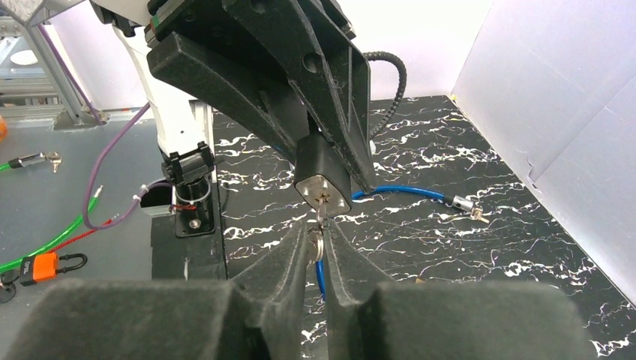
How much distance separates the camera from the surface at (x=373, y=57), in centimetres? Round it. About 20 centimetres
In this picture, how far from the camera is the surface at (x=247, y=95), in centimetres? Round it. About 16 centimetres
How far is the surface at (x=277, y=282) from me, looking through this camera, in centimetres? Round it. About 8 centimetres
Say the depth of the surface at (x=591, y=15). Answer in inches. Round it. About 24 inches
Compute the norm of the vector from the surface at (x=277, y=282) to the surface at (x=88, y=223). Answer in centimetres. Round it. About 63 centimetres
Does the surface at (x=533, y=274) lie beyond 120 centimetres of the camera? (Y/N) N
